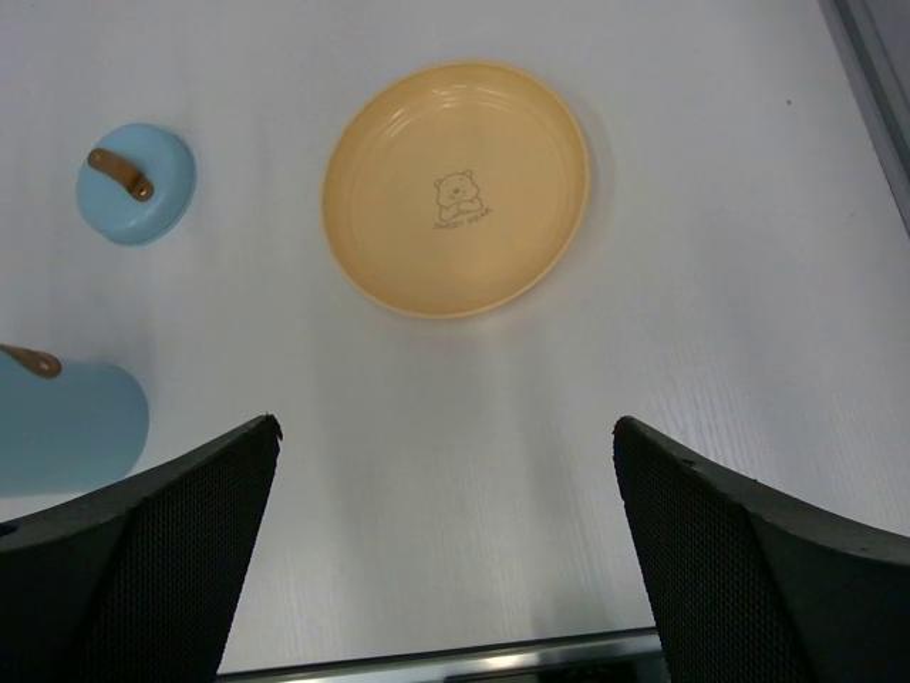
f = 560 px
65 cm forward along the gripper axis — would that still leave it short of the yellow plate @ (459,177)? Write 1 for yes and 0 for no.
0

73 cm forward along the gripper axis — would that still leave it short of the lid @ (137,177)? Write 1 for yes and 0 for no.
0

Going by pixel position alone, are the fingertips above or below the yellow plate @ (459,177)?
below

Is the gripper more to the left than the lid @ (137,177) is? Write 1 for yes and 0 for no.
0

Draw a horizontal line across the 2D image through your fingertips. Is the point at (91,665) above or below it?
below

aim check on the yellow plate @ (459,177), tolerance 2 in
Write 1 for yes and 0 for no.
0

